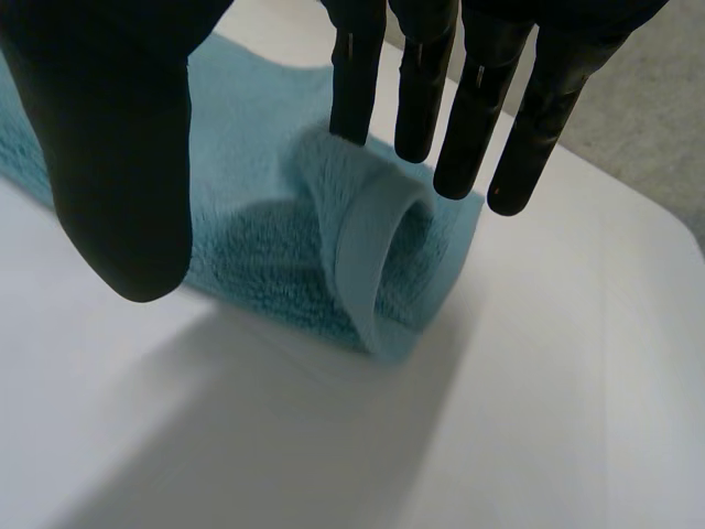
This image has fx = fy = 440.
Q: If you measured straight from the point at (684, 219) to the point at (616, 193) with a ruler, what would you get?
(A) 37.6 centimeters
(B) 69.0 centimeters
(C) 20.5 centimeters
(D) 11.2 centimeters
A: D
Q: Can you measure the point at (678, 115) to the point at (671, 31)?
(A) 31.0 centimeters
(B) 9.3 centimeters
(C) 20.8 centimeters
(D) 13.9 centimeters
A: B
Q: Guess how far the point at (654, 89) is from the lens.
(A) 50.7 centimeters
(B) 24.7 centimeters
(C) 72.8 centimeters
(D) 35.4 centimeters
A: A
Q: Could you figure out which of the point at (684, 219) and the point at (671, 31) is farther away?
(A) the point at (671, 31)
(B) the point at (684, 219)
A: B
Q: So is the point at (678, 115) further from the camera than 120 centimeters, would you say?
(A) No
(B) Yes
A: A
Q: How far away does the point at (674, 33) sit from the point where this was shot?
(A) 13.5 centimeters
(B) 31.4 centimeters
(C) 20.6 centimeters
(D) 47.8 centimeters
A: D
